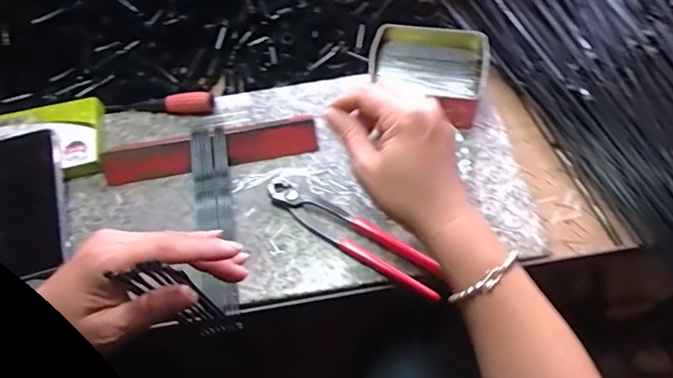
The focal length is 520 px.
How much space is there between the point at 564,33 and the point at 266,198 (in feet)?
1.348

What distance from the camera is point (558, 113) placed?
23.26 inches

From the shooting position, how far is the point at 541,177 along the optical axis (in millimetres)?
573

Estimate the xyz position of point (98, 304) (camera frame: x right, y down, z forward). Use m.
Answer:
(-0.139, 0.068, 0.306)

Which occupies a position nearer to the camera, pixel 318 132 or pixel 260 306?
pixel 260 306

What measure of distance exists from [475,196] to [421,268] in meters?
0.098

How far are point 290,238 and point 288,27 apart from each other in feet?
0.918

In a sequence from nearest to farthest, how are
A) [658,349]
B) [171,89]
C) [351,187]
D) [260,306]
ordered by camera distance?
[260,306], [351,187], [171,89], [658,349]

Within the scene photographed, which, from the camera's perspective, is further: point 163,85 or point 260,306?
point 163,85

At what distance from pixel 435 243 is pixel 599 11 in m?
0.471

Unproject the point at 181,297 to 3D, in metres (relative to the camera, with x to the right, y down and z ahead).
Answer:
(-0.092, 0.065, 0.310)

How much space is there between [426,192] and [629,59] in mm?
411

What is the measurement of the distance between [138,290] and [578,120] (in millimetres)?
494

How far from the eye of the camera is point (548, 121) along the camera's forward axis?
606 mm

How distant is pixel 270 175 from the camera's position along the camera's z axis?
0.563 m

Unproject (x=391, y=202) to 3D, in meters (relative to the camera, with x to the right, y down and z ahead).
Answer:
(0.037, 0.009, 0.351)

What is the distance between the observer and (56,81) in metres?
0.651

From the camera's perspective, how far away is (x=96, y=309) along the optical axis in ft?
1.005

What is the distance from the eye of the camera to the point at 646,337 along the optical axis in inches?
39.61

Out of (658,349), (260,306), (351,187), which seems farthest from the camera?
(658,349)

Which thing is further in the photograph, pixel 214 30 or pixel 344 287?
pixel 214 30

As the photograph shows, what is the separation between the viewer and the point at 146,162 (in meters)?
0.566

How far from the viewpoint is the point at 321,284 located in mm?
501
